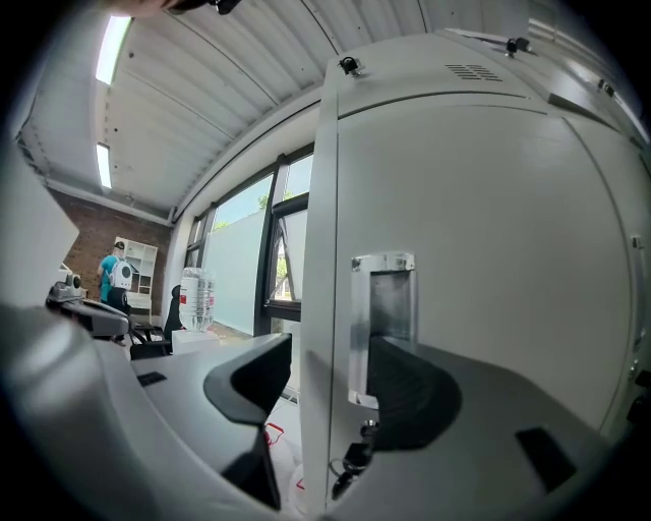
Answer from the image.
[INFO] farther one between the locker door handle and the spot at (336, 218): The spot at (336, 218).
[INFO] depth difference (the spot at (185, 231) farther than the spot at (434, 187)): 2308 millimeters.
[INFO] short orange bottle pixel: Short orange bottle not visible.
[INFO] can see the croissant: No.
